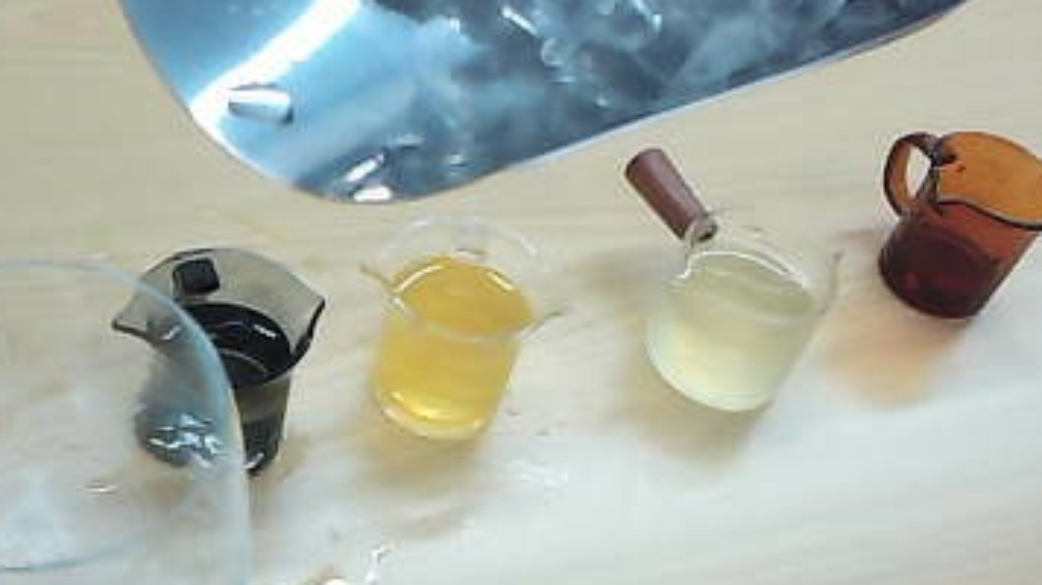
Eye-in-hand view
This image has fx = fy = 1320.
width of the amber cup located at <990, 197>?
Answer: Something like 79mm.
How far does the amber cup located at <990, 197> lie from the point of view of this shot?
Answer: 550mm.
